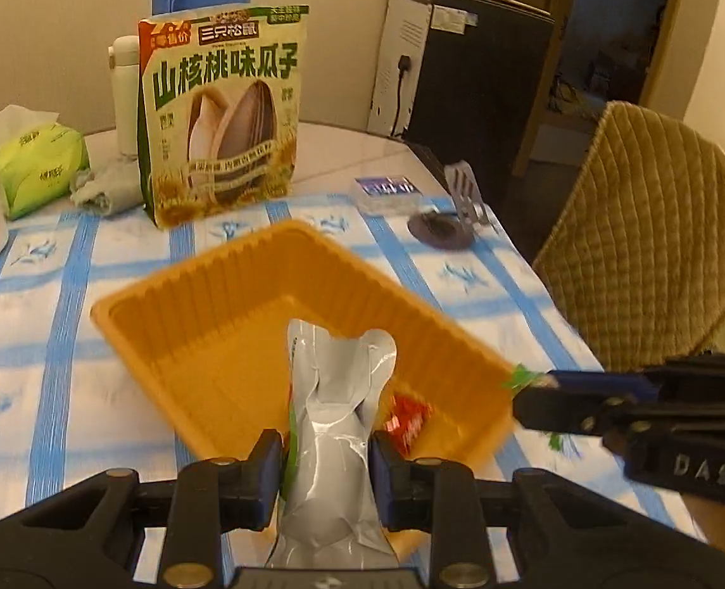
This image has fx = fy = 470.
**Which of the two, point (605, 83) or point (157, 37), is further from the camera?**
Point (605, 83).

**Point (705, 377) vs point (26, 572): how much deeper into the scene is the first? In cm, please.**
13.3 cm.

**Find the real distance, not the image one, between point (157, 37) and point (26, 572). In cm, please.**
44.8 cm.

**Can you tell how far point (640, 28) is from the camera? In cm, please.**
341.9 cm.

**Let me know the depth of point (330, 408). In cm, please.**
14.7 cm.

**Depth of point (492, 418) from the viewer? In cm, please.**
32.9 cm.

